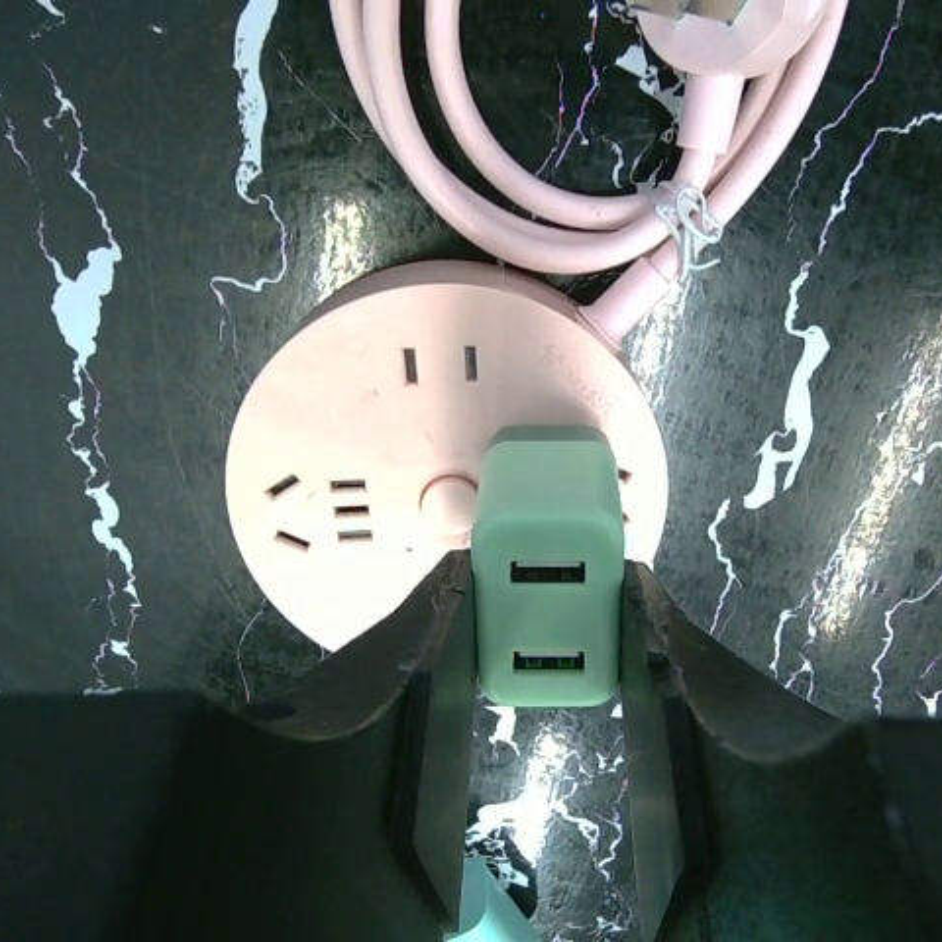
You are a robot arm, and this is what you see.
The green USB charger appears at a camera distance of 12 cm.
